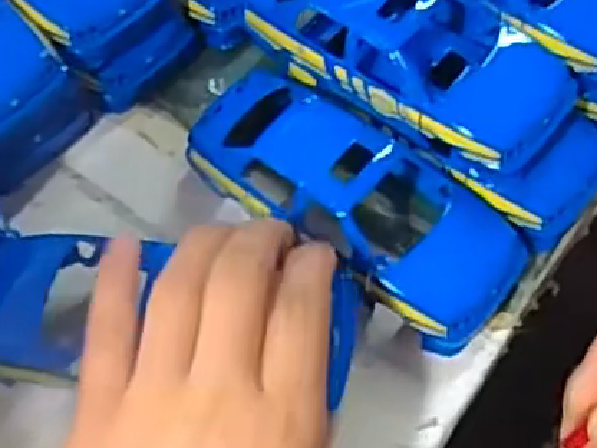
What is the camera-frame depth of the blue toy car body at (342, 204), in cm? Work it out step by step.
Edge pixels: (220, 96), (497, 310)
Actual span across the line of sight ≈ 12.7 cm
Apparent span = √((497 − 220)² + (310 − 96)²) = 350 px
Focal length ≈ 930 px
Distance = focal length × actual span ÷ apparent span = 930 × 12.7 ÷ 350 = 33.7 cm
